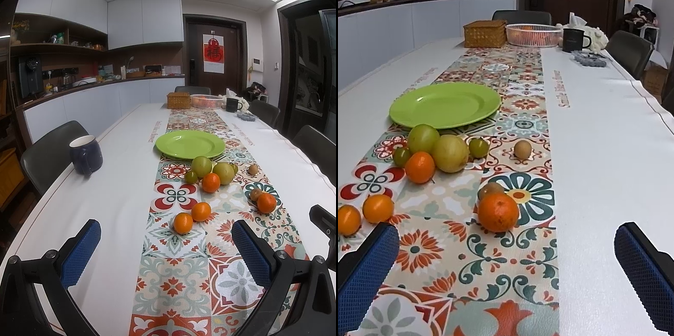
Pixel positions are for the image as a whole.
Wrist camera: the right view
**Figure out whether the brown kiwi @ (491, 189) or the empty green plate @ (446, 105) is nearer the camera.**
brown kiwi

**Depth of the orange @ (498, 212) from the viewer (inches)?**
9.7

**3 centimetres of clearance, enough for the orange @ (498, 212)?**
Nope

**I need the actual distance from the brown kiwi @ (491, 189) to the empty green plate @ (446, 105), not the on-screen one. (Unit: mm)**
290

